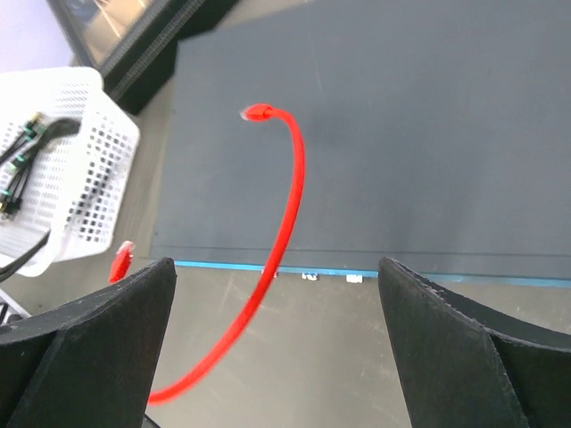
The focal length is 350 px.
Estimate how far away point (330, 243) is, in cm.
31.0
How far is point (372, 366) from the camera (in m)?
0.32
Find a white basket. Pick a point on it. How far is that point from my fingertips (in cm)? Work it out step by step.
Where the fingertips would meet: at (276, 264), depth ~ 14.9 cm
White basket: at (72, 171), depth ~ 40.3 cm
Ahead = object depth - fingertip depth = 40.3 - 14.9 = 25.4 cm
Right of the fingertips ~ -24.4 cm
Down from the fingertips ~ -7.3 cm
Straight-line distance = sqrt(ahead**2 + right**2 + down**2) = sqrt(25.4**2 + (-24.4)**2 + (-7.3)**2) = 36.0 cm
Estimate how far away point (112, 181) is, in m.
0.47
